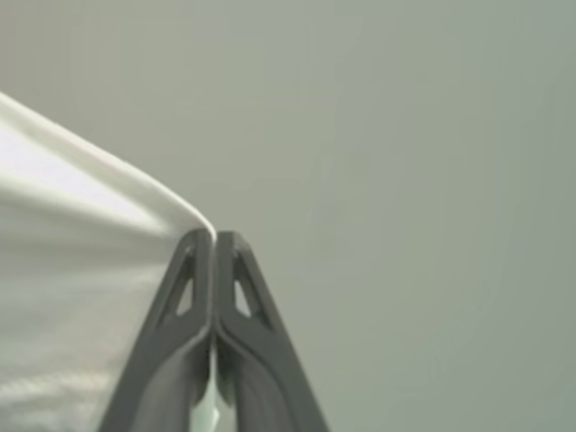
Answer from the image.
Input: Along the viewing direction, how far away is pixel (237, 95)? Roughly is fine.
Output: Around 24 cm.
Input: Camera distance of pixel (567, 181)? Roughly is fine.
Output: Around 29 cm.
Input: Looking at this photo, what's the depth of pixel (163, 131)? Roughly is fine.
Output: Around 24 cm.
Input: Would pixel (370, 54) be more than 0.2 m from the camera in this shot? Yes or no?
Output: Yes.
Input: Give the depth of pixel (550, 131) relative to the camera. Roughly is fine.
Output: Around 28 cm.
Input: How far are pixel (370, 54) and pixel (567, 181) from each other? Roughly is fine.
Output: Around 13 cm.
